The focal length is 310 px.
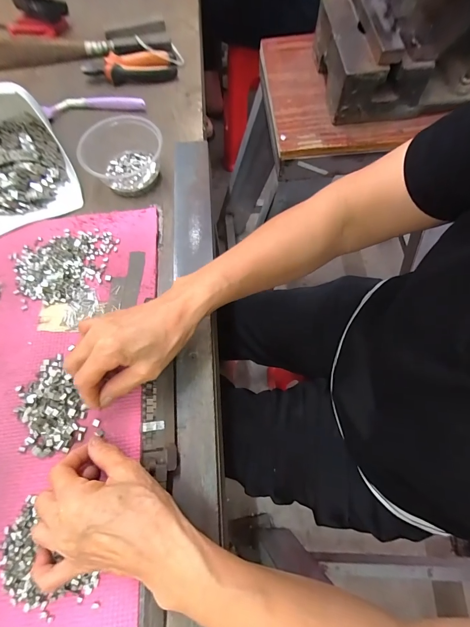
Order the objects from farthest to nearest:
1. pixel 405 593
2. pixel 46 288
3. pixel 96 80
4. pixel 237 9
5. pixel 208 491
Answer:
pixel 237 9, pixel 405 593, pixel 96 80, pixel 46 288, pixel 208 491

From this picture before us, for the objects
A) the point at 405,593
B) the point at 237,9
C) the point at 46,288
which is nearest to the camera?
the point at 46,288

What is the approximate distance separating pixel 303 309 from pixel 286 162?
258 millimetres

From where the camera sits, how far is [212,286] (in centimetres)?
29.1

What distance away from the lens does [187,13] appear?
576 mm

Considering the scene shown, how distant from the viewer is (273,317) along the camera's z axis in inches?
23.57

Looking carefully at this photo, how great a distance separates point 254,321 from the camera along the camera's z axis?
1.983 ft

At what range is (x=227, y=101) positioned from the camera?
127.6 centimetres

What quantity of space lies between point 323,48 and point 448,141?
398 millimetres

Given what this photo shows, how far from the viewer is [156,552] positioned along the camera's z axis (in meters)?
0.22

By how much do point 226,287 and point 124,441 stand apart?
182 mm

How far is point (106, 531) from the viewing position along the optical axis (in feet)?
0.73

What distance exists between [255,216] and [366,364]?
965 mm

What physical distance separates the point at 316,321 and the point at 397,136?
330 millimetres

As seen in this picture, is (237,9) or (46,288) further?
(237,9)

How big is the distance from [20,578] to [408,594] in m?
0.94

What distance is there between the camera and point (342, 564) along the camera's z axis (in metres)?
0.70

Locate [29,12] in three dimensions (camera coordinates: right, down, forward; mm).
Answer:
(-369, -539, 556)

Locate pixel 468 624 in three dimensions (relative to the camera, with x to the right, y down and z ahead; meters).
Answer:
(0.164, 0.218, 0.218)

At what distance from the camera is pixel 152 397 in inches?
12.22

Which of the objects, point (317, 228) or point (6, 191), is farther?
point (6, 191)

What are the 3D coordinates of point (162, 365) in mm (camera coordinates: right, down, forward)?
(-66, 47, 280)

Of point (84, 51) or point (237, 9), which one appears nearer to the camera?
point (84, 51)
